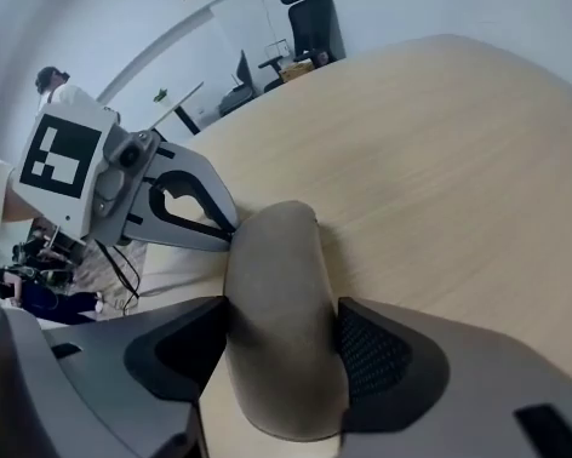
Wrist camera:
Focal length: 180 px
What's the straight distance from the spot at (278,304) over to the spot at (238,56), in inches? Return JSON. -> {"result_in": 111.4}
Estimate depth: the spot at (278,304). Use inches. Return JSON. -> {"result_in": 3.4}
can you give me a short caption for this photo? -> two grippers holding a rounded case-like object
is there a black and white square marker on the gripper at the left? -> yes, there's a black and white square marker on it.
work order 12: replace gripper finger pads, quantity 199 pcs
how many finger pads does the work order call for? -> 199 pcs
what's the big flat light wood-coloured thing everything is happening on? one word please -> table
